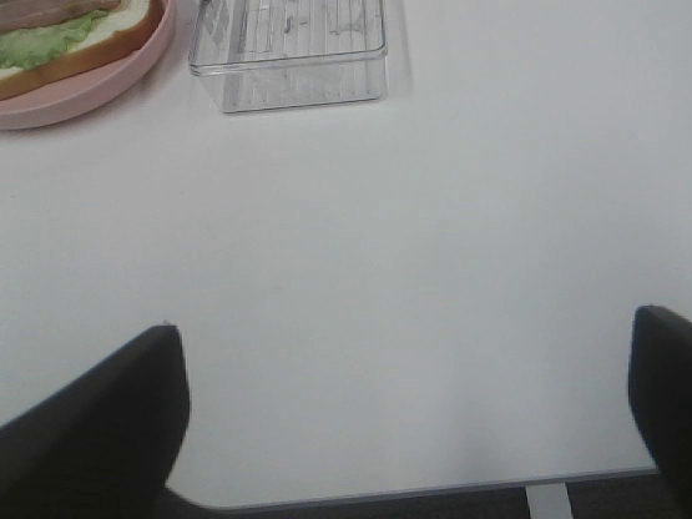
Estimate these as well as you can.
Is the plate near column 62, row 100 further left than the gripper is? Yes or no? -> yes
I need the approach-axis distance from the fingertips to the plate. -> approximately 32.8 centimeters
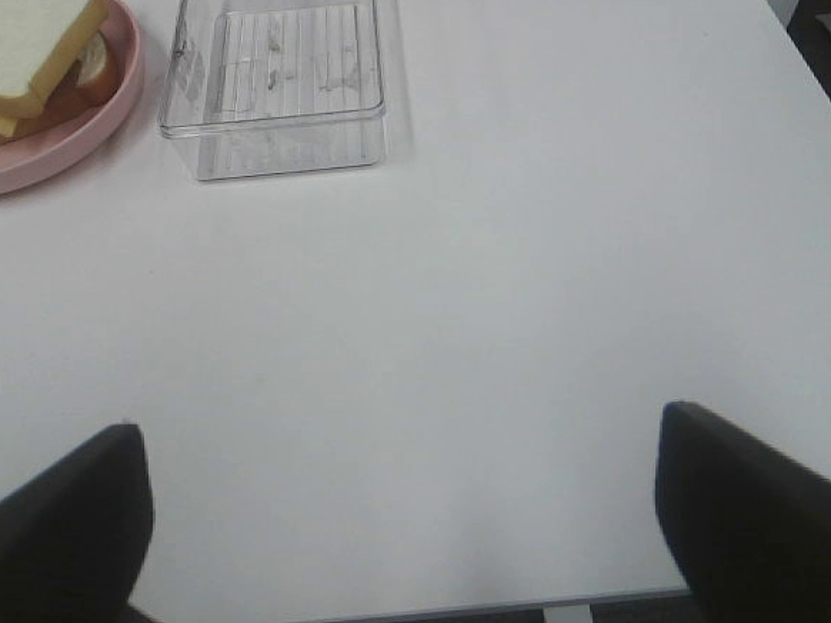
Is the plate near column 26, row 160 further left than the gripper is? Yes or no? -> yes
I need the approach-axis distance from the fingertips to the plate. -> approximately 33.4 centimeters
